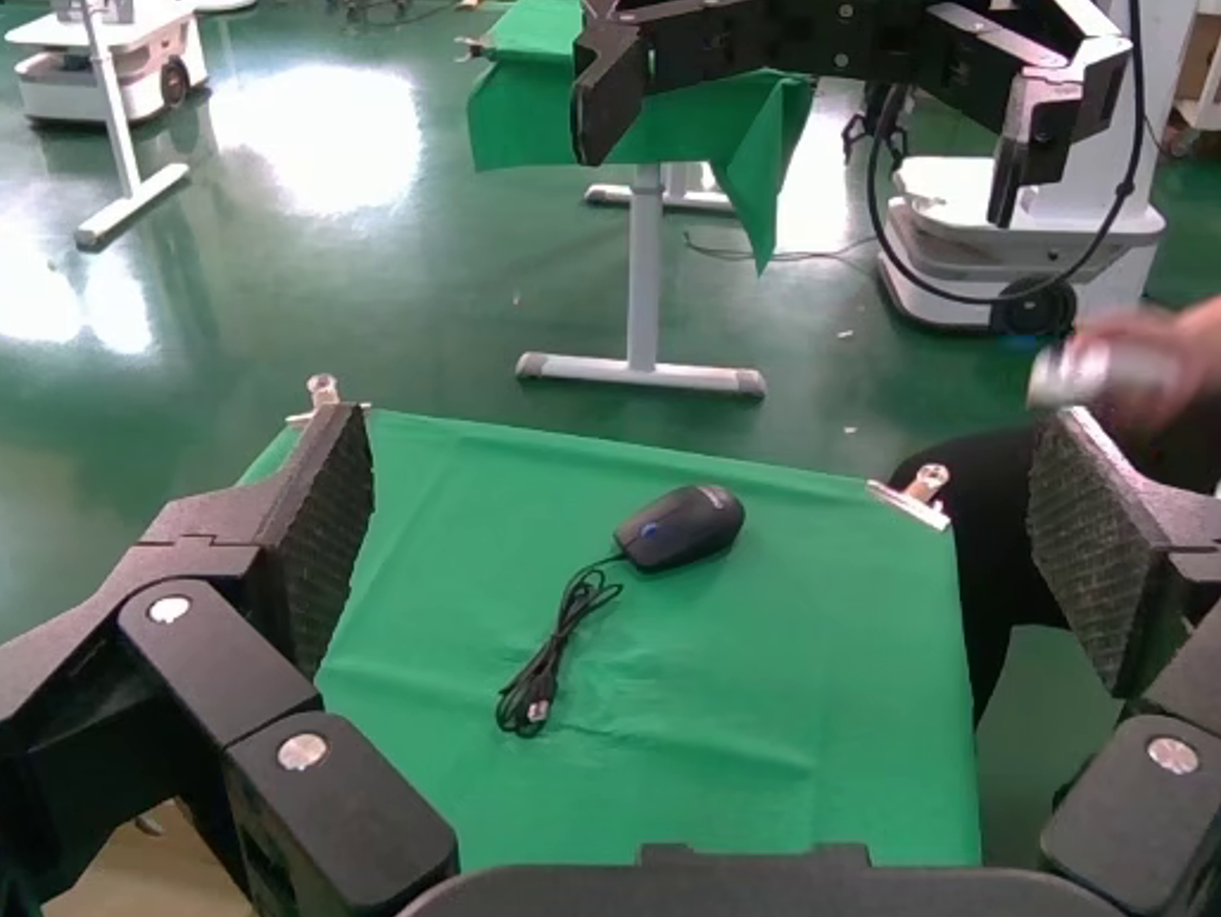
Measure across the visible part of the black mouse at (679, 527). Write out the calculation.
Actual size ≈ 10.5 cm
Endpoints: (618, 552), (740, 503)
Size in the image = √((740 - 618)² + (552 - 503)²) = 131 px
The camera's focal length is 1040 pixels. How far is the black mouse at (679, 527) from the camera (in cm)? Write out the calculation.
Distance from the camera = focal length × actual size / size in the image = 1040 × 10.5 / 131 = 83.4 cm
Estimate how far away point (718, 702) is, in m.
0.702
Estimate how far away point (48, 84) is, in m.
3.887
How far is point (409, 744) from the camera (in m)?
0.674
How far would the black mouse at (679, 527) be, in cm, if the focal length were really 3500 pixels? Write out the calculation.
Distance from the camera = focal length × actual size / size in the image = 3500 × 10.5 / 131 = 280.5 cm
